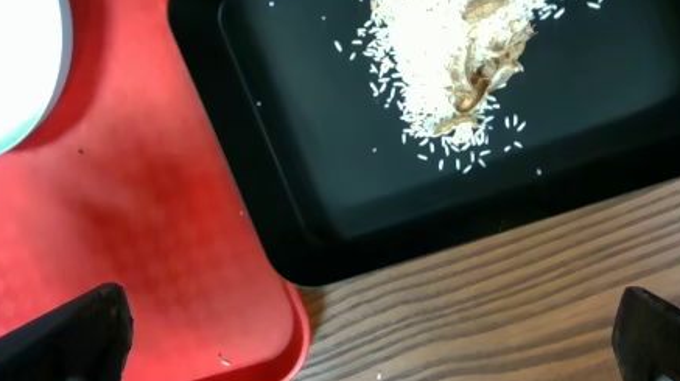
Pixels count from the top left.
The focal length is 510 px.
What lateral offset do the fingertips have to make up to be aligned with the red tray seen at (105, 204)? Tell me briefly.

Something like 18.2 centimeters left.

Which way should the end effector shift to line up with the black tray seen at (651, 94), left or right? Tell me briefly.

That's right.

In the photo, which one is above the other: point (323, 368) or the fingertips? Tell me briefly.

The fingertips appear above point (323, 368) in the photo.

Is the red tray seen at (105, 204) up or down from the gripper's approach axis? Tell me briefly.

It's down in the gripper's frame.

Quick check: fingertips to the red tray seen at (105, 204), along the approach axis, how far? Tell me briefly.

21.3 centimeters in the pointing direction.

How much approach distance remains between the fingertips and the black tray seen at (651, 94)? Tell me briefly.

18.1 centimeters in the pointing direction.

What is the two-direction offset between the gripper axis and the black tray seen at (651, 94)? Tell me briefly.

You'd move 14.8 centimeters right and 2.5 centimeters down.

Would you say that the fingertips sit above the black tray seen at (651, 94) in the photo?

No.

